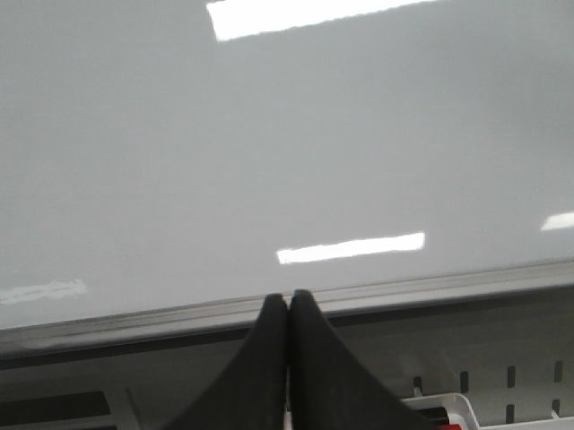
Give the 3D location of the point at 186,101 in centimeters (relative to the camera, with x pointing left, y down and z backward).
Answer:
(8.4, -8.3, -35.2)

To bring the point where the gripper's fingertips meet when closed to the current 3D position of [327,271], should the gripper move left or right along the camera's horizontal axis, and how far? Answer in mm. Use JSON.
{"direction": "right", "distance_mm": 26}

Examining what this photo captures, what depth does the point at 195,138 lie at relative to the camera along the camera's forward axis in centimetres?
34.7

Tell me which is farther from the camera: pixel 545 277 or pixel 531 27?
pixel 531 27

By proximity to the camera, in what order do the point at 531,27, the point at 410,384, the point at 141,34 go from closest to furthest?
1. the point at 531,27
2. the point at 141,34
3. the point at 410,384

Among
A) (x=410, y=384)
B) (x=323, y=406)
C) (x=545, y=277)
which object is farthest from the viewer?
(x=410, y=384)

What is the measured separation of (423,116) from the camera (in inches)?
13.10

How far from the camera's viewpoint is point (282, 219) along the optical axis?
329mm

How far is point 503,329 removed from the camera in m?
0.360

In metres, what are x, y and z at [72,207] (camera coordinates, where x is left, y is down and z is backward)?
(0.171, 0.001, -0.346)

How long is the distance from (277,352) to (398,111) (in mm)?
283

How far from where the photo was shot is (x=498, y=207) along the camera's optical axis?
1.040 ft

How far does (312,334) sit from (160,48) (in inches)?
13.01

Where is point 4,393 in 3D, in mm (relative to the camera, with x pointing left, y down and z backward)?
(247, 163, -381)

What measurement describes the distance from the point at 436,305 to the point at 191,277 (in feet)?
0.583

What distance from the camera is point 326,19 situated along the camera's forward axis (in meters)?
0.352

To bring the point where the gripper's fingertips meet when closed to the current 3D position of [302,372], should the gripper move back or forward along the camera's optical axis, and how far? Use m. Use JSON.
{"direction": "back", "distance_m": 0.038}

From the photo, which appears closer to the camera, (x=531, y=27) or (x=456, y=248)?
(x=456, y=248)

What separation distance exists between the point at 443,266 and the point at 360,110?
5.17 inches

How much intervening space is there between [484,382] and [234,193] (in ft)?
0.901

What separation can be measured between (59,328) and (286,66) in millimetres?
264

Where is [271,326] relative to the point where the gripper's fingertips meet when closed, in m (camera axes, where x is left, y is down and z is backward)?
(0.005, -0.006, 0.023)

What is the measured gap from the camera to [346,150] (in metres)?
0.334

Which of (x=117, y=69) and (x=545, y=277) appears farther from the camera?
(x=117, y=69)

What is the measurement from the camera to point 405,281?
0.314 m

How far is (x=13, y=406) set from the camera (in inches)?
15.67

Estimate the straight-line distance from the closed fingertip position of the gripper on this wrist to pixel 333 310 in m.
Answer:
0.202
